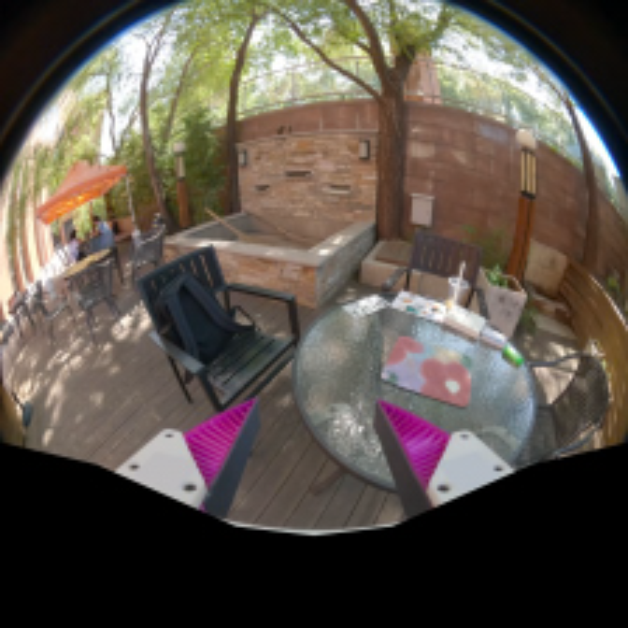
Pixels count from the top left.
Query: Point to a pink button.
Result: This image doesn't seem to have a pink button in it.
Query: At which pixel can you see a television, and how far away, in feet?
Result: I can't answer that: there isn't a television in the photo.
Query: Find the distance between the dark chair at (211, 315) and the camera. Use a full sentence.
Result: The distance from the camera to the dark chair at (211, 315) is 3.7 feet.
